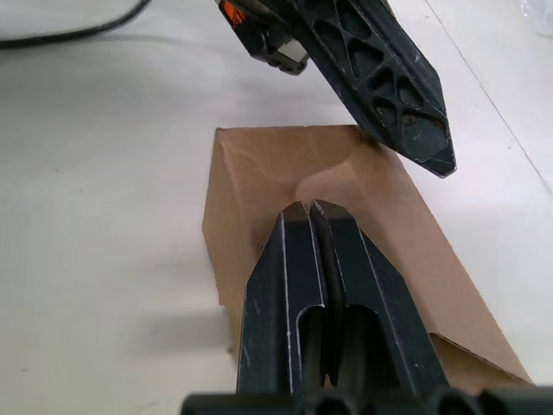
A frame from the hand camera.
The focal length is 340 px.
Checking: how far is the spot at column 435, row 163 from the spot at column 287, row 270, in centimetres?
7.3 cm

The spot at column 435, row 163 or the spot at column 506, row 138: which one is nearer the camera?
the spot at column 435, row 163

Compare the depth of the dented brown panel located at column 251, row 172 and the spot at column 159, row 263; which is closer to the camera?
the dented brown panel located at column 251, row 172

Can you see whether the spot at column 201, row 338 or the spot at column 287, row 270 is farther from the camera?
the spot at column 201, row 338

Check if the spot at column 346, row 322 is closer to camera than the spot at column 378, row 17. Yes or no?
yes

